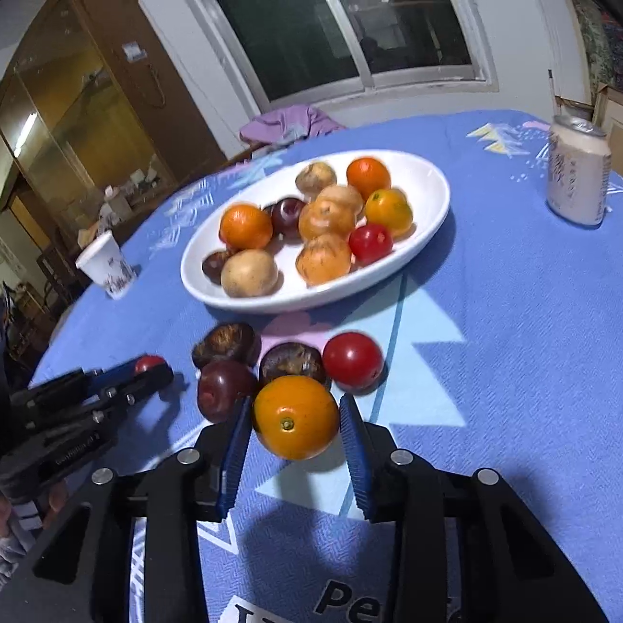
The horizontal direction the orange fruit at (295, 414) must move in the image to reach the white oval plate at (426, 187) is right.
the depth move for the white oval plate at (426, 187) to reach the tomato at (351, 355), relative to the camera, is closer
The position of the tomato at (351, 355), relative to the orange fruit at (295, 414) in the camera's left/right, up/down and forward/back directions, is 2.8 centimetres right, 1.9 centimetres up and 3.7 centimetres forward.
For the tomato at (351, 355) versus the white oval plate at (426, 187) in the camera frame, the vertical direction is down.
